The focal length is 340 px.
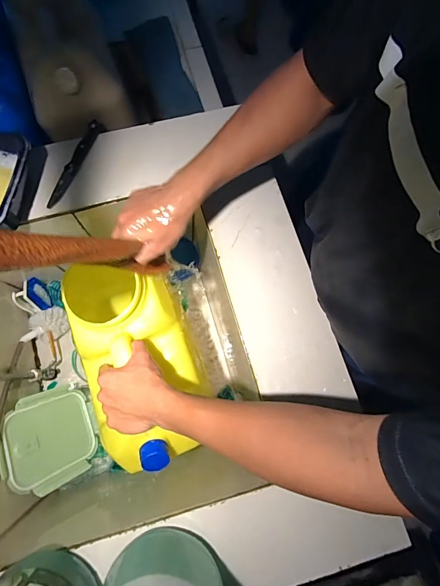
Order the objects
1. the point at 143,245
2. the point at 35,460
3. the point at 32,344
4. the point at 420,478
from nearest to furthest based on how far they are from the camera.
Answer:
the point at 420,478 → the point at 143,245 → the point at 35,460 → the point at 32,344

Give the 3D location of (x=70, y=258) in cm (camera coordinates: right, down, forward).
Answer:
(-14.1, -3.3, 31.1)

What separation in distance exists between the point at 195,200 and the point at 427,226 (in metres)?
0.263

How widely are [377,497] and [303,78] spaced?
0.404 m

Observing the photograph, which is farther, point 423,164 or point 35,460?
point 35,460

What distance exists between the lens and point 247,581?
1.565 ft

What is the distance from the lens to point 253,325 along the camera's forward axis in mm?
540

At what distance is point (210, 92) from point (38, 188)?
52.7 cm

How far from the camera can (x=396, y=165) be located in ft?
0.813

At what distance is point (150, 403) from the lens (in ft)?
1.343

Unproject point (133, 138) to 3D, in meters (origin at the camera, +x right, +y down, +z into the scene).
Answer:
(-0.156, -0.280, 0.591)

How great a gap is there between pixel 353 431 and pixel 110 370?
29.4 cm

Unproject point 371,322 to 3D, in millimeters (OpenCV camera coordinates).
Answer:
(146, 27, 342)

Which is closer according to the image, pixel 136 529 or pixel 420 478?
pixel 420 478

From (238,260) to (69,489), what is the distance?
61.5cm

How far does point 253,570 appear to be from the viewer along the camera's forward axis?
48.5cm

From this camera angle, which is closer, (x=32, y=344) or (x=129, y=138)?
(x=129, y=138)

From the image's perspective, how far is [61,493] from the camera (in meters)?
0.721

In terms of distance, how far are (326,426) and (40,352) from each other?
0.771 metres

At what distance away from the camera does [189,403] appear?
1.256 ft

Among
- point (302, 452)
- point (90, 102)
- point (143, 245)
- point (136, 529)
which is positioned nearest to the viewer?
point (302, 452)

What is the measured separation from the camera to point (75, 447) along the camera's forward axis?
740 millimetres

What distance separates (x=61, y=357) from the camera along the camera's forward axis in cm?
85.9
